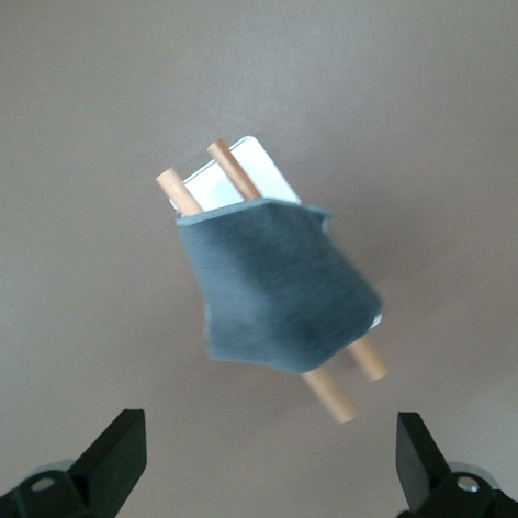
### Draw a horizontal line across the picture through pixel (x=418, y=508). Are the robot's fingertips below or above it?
Above.

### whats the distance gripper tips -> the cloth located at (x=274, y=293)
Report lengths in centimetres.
Approx. 15.5 centimetres.

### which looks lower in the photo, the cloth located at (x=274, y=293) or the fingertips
The fingertips.

